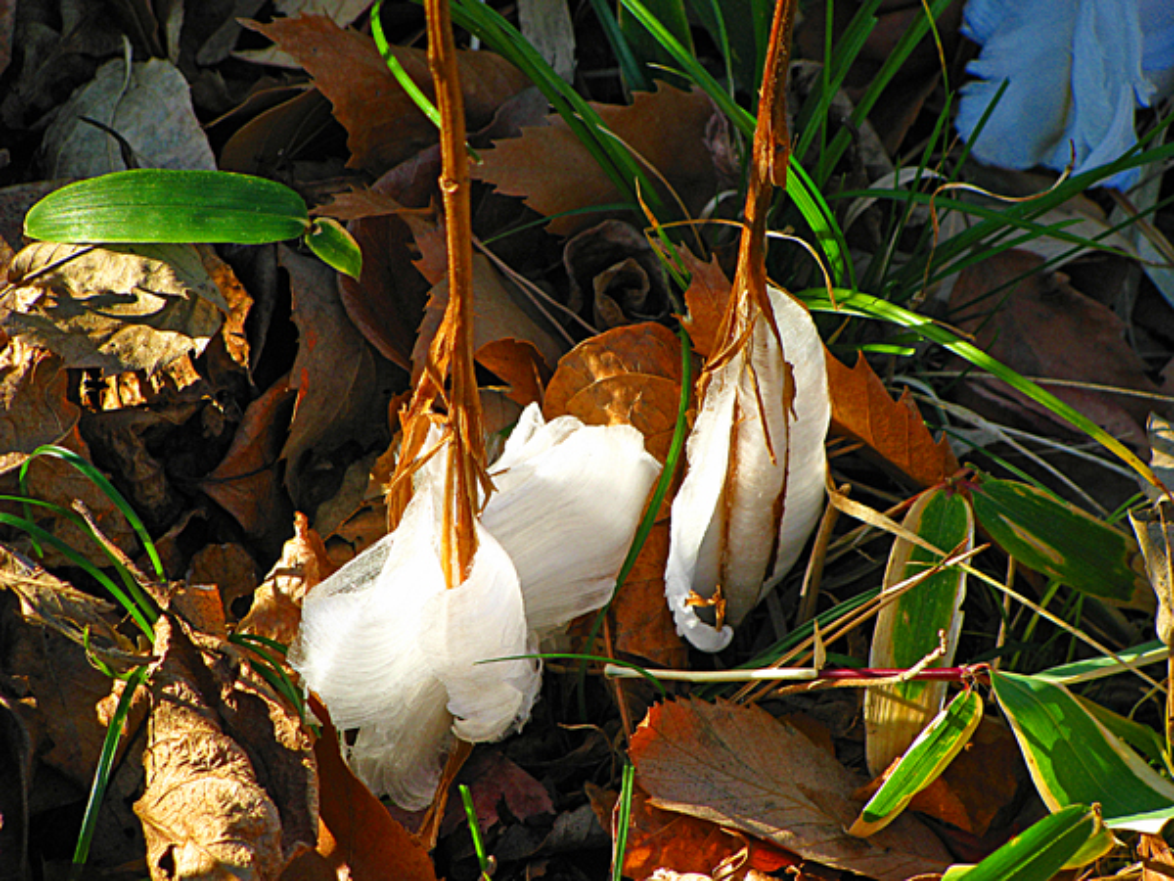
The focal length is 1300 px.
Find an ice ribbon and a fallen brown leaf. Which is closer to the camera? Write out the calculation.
Ice ribbon: at (490, 617), depth ≈ 22.6 cm
Fallen brown leaf: at (380, 91), depth ≈ 28.0 cm
Depths: 22.6 < 28.0
Answer: ice ribbon
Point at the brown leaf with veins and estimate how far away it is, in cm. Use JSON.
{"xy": [644, 406], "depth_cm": 25.5}
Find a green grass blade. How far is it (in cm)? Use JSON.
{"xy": [975, 359], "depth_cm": 24.4}
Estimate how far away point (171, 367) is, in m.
0.261
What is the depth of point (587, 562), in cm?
24.3
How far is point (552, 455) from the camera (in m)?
0.237
